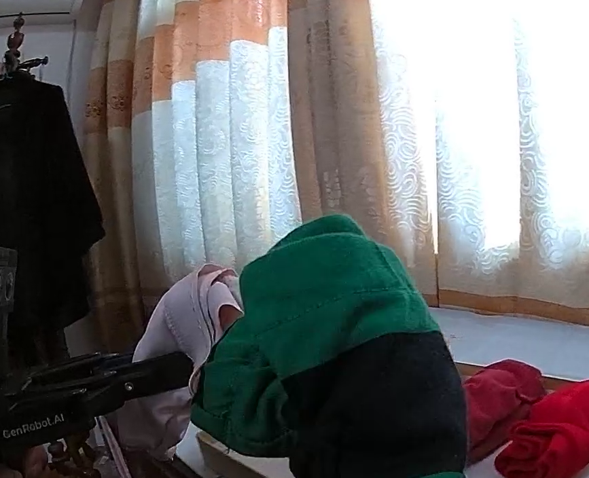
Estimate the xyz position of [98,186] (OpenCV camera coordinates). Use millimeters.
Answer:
(-824, -260, 1621)

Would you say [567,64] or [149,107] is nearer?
[567,64]

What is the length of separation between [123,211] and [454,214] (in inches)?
52.04

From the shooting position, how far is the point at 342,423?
0.084 meters

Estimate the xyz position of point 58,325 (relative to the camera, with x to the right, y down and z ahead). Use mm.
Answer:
(-799, 228, 1214)

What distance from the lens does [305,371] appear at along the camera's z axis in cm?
9.3

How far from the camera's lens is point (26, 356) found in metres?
1.172

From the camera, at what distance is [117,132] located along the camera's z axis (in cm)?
158.4

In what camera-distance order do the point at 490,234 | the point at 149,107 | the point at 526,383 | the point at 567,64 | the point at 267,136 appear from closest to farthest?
the point at 526,383 < the point at 567,64 < the point at 490,234 < the point at 267,136 < the point at 149,107

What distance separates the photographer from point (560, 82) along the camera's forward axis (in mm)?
525

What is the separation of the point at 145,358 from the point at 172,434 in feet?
0.148

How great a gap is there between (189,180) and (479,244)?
2.784 feet

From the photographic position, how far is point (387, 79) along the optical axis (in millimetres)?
744

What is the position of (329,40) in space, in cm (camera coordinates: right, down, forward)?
(5.4, -43.2, 82.6)

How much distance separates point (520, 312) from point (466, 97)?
389 millimetres

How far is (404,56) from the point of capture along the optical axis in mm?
714

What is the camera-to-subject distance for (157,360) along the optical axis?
209 millimetres

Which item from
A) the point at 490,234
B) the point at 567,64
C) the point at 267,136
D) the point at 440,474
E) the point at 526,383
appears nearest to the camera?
the point at 440,474

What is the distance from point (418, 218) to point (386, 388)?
0.703m

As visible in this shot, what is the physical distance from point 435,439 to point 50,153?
138.4 cm

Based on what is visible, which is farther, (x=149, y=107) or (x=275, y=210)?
(x=149, y=107)

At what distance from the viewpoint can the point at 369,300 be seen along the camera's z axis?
0.095 m
